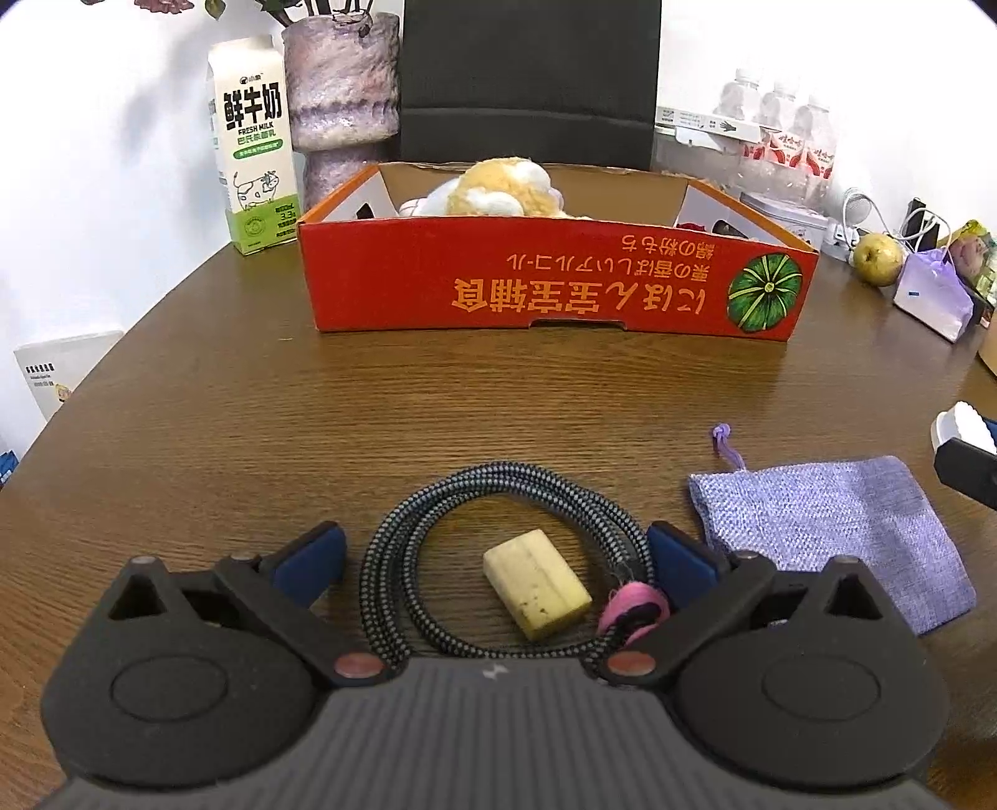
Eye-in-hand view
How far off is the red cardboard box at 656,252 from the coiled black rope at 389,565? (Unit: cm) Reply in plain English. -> Roughly 21.1 cm in a straight line.
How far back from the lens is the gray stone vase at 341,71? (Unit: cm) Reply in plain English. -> 33.0 cm, roughly.
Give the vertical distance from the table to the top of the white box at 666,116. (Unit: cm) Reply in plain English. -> Its top is 14.2 cm up.
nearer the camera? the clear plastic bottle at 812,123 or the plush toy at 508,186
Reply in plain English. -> Pretty sure it's the plush toy.
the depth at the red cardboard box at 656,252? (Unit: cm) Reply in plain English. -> It's roughly 23.9 cm from the lens.
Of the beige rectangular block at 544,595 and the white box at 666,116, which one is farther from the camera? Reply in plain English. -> That would be the white box.
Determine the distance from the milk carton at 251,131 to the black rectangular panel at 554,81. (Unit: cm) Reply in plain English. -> Close to 29.1 cm.
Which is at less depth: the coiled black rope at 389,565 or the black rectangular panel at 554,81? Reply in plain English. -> The coiled black rope, I think.
